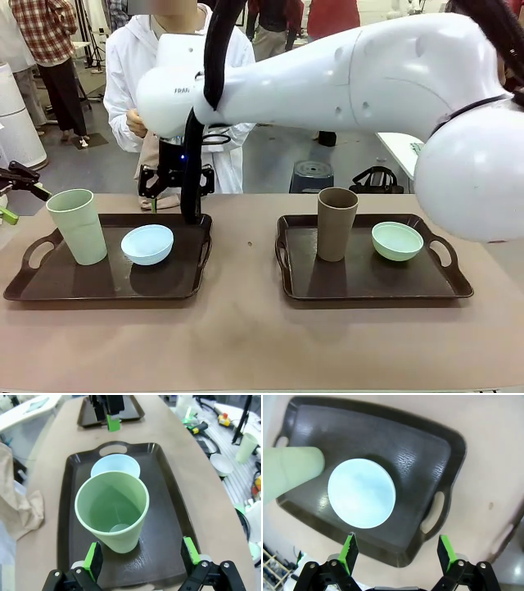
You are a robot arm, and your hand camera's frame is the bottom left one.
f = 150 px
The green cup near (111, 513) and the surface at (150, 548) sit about 107 mm from each other.
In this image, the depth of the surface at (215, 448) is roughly 701 mm.
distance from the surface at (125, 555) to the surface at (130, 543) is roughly 79 mm
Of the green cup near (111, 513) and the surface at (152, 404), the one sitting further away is the surface at (152, 404).
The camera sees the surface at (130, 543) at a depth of 217 mm.
